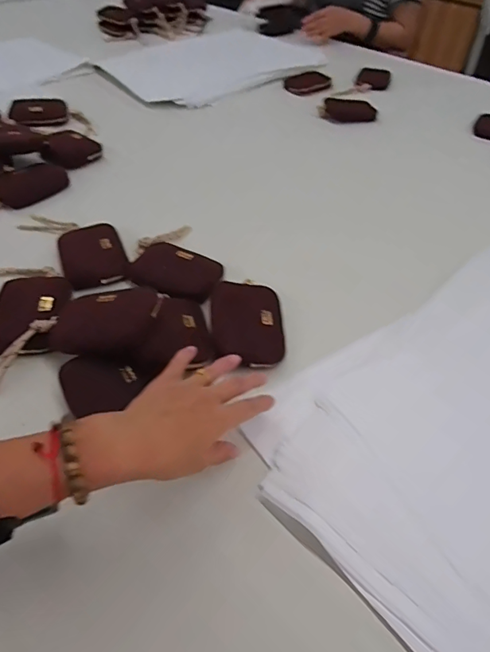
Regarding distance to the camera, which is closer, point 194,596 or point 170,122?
point 194,596

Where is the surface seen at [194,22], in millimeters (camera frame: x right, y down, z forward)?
(-152, -911, 1361)

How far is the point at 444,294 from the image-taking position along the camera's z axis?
0.590 metres

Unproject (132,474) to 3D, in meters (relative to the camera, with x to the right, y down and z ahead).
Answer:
(-0.078, 0.104, 0.318)

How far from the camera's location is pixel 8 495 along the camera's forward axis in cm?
28.7

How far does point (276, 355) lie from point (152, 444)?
0.206m

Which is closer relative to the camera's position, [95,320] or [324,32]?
[95,320]

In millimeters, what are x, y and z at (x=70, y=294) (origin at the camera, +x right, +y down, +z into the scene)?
(-208, -37, 543)

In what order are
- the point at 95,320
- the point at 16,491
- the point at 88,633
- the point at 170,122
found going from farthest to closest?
1. the point at 170,122
2. the point at 95,320
3. the point at 88,633
4. the point at 16,491

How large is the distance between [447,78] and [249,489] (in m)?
1.142

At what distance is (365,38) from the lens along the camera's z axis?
4.433 ft

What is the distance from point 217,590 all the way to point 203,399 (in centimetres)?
15.4

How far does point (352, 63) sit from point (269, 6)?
14.73 inches

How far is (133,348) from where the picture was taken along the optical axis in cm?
46.6

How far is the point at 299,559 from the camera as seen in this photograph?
0.369m

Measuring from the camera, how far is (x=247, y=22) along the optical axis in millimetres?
1353

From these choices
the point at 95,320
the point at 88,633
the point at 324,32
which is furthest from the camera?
the point at 324,32

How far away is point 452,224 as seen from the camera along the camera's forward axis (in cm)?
79.6

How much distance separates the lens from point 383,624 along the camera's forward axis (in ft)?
1.081

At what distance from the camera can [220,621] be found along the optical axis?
35.5 centimetres

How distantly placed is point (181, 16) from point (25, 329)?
1237 mm

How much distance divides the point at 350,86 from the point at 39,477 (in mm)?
1108

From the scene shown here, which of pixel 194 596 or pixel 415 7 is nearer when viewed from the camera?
pixel 194 596
